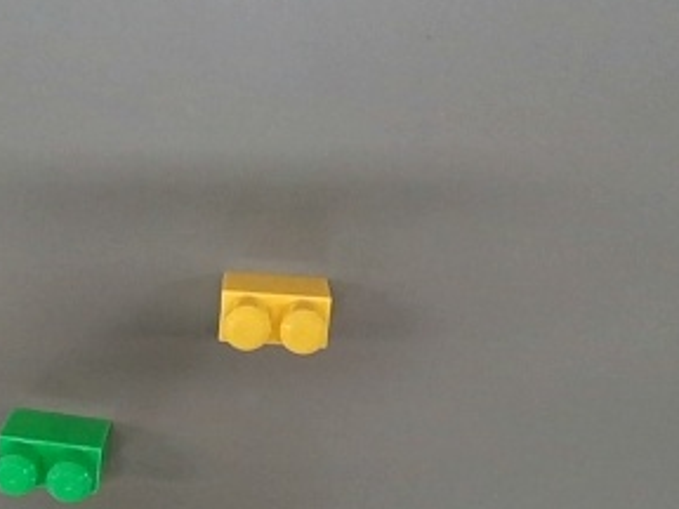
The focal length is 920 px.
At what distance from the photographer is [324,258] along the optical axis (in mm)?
553

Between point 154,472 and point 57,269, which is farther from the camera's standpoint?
point 154,472

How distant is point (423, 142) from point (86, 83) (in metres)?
0.20

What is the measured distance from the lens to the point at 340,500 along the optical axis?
23.67 inches

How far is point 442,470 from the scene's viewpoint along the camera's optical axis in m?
0.60

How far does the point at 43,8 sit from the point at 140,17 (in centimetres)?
5.4

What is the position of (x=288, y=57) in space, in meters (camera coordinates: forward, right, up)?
(0.517, -0.030, 0.112)

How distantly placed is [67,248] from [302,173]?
0.485 ft

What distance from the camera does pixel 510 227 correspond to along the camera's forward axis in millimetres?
561

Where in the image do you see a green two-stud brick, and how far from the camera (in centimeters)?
[53, 453], 52.7 centimeters

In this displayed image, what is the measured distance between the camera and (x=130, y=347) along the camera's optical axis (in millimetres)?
556

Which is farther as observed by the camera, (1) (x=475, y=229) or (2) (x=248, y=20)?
(1) (x=475, y=229)

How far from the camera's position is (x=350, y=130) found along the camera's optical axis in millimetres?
533

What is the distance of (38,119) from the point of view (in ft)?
1.68

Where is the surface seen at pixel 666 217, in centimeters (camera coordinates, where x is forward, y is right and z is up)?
(57.2, 19.5, 2.3)

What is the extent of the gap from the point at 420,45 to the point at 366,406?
22.5cm

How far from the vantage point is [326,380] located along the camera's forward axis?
57.6cm

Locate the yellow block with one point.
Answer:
[279,314]

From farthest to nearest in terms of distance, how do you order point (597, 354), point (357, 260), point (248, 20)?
point (597, 354) → point (357, 260) → point (248, 20)
